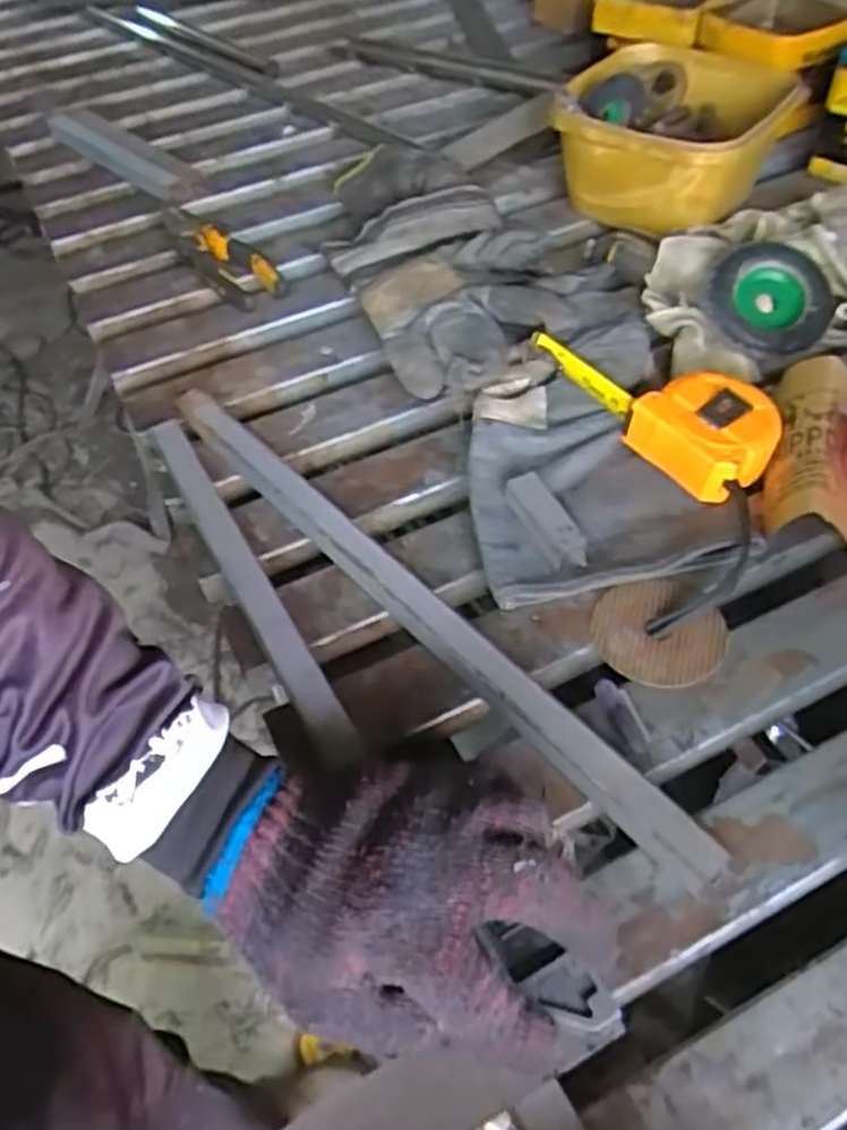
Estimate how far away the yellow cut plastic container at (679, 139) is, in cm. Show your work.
Opposite edges: (554, 100), (807, 100)
Real size ≈ 21.9 cm
Size in pixels = 807 - 554 = 253 px
Focal length ≈ 860 px
Depth = focal length * real size / size in pixels = 860 * 21.9 / 253 = 74.4 cm
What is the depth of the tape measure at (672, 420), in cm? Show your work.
Opposite edges: (542, 333), (747, 488)
Real size ≈ 16.9 cm
Size in pixels = sqrt((747 - 542)^2 + (488 - 333)^2) = 257 px
Depth = focal length * real size / size in pixels = 860 * 16.9 / 257 = 56.6 cm
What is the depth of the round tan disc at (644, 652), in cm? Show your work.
Opposite edges: (590, 633), (728, 633)
Real size ≈ 7.7 cm
Size in pixels = 728 - 590 = 138 px
Depth = focal length * real size / size in pixels = 860 * 7.7 / 138 = 48.0 cm
